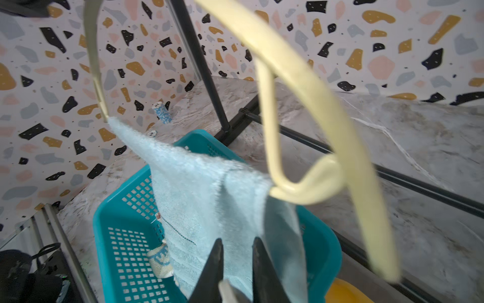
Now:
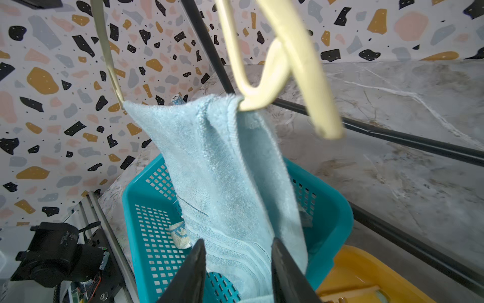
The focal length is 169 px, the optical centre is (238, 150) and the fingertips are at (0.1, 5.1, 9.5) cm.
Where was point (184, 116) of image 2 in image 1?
[194, 171]
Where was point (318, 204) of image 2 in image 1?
[307, 236]
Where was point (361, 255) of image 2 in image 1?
[343, 286]
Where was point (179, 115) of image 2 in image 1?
[187, 167]
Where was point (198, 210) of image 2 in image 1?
[184, 237]
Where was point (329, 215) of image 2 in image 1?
[319, 249]
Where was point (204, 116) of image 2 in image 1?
[221, 184]
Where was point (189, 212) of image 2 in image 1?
[175, 239]
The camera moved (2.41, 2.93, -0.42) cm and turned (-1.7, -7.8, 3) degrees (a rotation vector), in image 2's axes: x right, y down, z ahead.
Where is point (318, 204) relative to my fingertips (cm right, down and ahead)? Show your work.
Same point in image 1: (307, 236)
Lens distortion: small, but non-square pixels can throw off triangulation
Estimated depth ≈ 22.6 cm
Right of the camera ≈ 10.7 cm
Down from the camera ≈ 6.7 cm
From the fingertips = (right, down, depth) − fingertips = (10.7, 6.7, 22.6) − (0.1, 5.1, 9.5) = (10.6, 1.6, 13.1) cm
Is that point where the fingertips would close? no
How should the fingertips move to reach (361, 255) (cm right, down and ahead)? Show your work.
Same point in image 1: (343, 286)
Lens distortion: small, but non-square pixels can throw off triangulation
Estimated depth ≈ 19.0 cm
Right of the camera ≈ 13.8 cm
Down from the camera ≈ 11.0 cm
From the fingertips = (right, down, depth) − fingertips = (13.8, 11.0, 19.0) − (0.1, 5.1, 9.5) = (13.7, 5.9, 9.5) cm
Is that point where the fingertips would close? no
